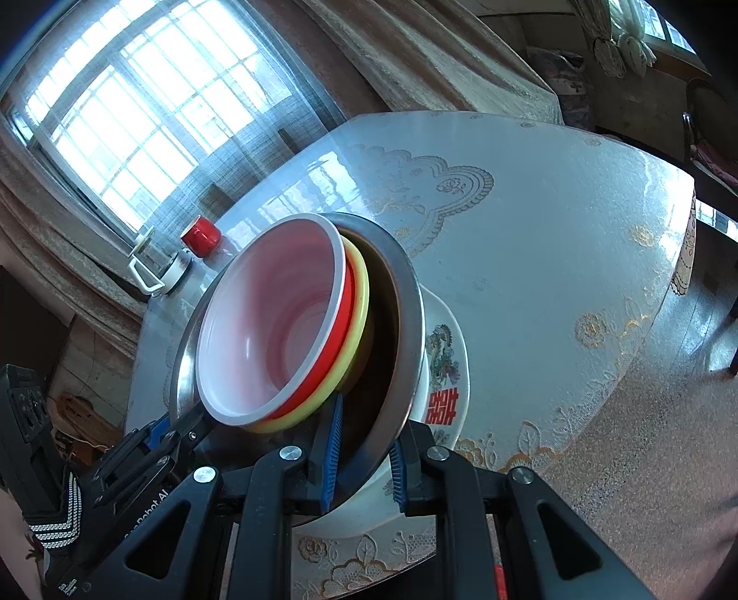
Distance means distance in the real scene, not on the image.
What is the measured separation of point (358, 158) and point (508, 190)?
347 millimetres

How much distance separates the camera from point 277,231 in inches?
6.02

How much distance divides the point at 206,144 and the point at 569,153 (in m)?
1.293

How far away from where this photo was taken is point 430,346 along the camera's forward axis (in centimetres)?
16.9

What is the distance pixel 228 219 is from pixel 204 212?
39.9 centimetres

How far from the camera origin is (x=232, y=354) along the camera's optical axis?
6.47 inches

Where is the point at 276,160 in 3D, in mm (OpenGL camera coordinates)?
(-348, 649, -972)

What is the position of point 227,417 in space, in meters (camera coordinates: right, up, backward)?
(-0.061, -0.043, -0.112)

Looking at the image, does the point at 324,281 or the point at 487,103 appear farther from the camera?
the point at 487,103

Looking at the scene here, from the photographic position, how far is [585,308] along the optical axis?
159 millimetres

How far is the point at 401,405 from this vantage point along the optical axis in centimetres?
9.1

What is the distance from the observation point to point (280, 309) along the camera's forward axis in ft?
0.592

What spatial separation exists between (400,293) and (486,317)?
0.118 metres

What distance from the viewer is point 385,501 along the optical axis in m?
0.128

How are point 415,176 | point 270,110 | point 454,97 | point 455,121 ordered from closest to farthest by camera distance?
point 415,176
point 455,121
point 454,97
point 270,110

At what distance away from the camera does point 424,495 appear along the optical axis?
6.4cm

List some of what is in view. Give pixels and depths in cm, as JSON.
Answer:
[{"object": "red bowl", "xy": [343, 323], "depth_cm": 10.6}, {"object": "plate", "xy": [443, 360], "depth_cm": 15.7}]

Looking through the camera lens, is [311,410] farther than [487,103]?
No
